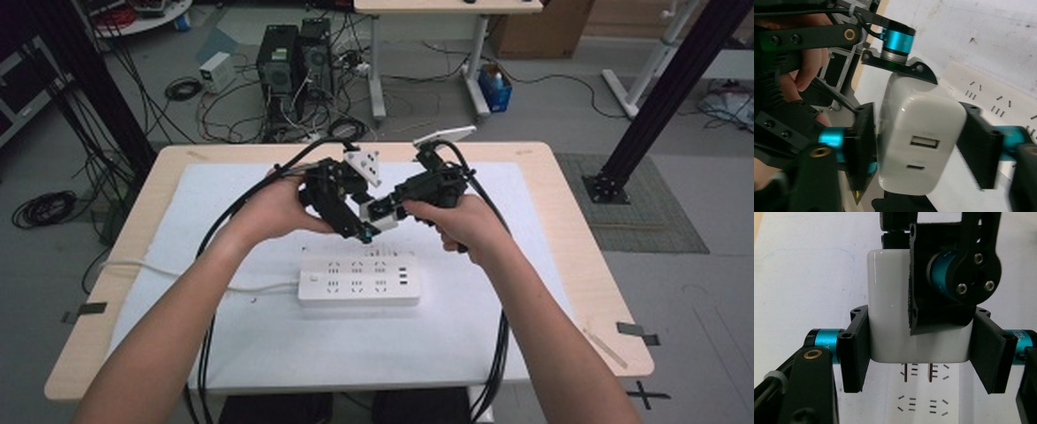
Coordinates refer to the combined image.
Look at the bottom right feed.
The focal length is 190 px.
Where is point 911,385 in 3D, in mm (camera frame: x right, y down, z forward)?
(20, 85, 240)

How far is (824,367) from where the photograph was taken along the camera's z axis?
65 mm

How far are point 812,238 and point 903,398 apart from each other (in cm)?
31.2

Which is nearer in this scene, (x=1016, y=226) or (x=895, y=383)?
(x=895, y=383)

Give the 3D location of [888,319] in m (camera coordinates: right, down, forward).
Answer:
(-0.003, 0.001, 0.092)

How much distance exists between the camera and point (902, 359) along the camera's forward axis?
96 millimetres

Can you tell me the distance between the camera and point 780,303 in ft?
1.070

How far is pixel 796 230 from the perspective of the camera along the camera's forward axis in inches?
14.16

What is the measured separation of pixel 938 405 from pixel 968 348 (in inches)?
6.38

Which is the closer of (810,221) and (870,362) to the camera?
(870,362)

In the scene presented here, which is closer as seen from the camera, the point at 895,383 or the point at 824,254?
the point at 895,383

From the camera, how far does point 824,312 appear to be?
312 mm

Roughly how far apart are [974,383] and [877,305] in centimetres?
22.2

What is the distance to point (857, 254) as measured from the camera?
33.0cm

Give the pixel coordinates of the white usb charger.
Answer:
(890, 306)

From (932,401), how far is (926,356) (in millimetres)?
162

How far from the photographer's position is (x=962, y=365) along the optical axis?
0.263 meters

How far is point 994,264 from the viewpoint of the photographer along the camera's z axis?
0.059 metres
